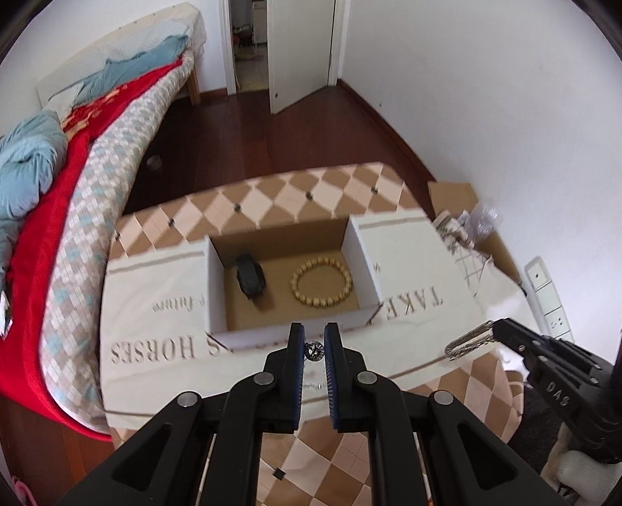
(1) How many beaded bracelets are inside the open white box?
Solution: There is one beaded bracelet in the box.
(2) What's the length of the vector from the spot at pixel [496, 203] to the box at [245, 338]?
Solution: About 93 cm apart.
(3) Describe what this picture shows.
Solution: A black gripper holds a small shiny silver item over a table with an open box containing a beaded bracelet and a black object, with a bed and an open door in the background.
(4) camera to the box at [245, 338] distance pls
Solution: About 24 cm from the camera.
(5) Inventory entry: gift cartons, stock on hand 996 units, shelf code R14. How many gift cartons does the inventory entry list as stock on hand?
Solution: 996 units
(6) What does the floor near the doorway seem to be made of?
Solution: It seems to be made of dark reddish-brown wood.
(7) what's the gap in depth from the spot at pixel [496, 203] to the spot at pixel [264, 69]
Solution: Estimated 144 cm.
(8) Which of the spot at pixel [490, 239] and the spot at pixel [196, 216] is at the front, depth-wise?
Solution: Going with the spot at pixel [196, 216].
